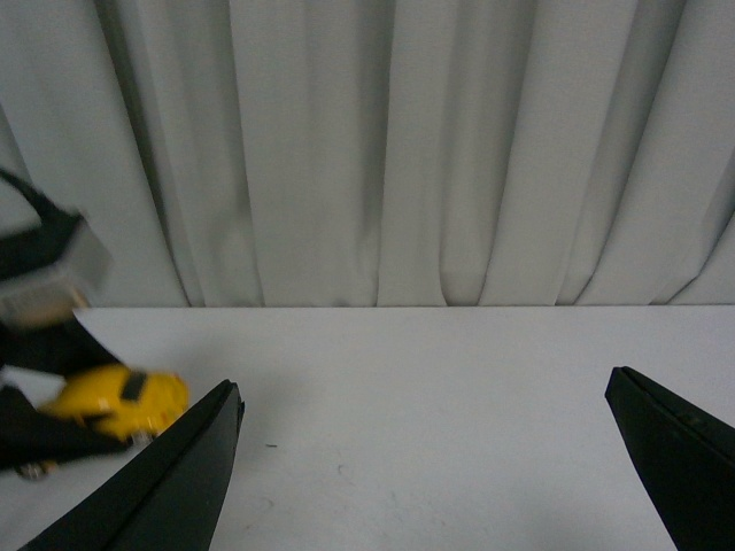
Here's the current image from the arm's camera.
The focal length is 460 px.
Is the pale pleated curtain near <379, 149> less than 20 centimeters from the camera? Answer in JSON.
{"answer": false}

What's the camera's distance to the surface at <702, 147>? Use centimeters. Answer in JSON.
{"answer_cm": 44.0}

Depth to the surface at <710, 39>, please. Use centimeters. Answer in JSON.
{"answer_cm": 38.7}

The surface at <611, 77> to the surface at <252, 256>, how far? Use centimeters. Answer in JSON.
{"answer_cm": 41.0}

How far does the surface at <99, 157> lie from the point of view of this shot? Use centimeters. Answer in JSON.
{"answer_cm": 46.1}

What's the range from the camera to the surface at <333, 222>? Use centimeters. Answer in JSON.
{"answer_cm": 50.3}

